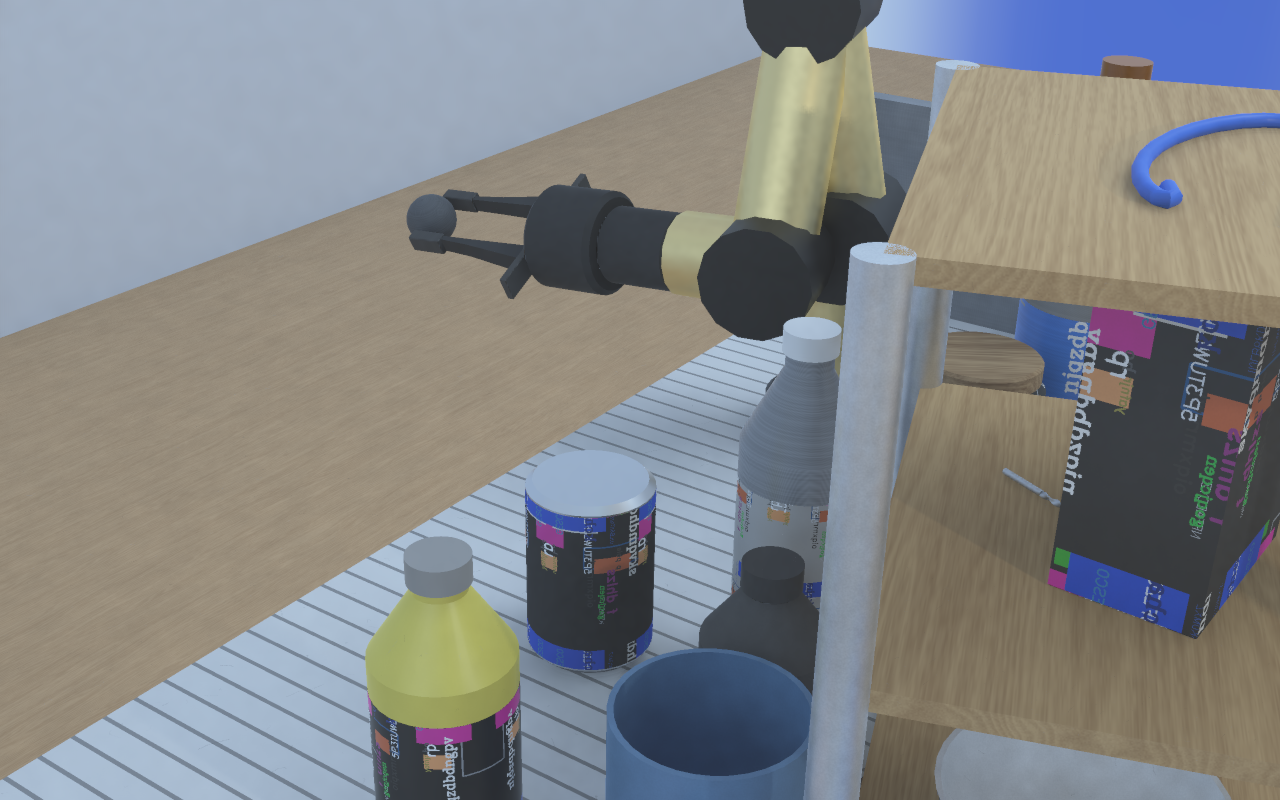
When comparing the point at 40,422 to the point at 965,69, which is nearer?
the point at 965,69

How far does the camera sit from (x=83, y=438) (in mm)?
2559

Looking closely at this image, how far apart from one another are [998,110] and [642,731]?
1.056ft

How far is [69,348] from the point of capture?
2903mm

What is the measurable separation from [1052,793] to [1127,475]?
24.0cm

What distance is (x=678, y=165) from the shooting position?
4.106 m

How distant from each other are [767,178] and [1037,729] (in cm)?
53.1

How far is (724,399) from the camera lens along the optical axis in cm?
117.6

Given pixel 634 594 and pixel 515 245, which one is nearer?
pixel 634 594

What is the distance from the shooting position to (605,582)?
815 millimetres

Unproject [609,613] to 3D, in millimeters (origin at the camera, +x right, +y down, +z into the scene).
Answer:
(-17, 120, 825)

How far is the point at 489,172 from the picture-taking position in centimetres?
401.3

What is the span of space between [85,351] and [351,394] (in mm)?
580

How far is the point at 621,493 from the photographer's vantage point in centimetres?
81.1

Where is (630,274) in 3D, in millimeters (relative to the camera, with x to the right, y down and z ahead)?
(-7, -90, 1052)

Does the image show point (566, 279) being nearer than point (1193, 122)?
No

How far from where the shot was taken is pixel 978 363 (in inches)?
35.46

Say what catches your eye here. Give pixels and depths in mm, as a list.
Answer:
- ball (432, 215): 1153 mm
- bottle (444, 686): 634 mm
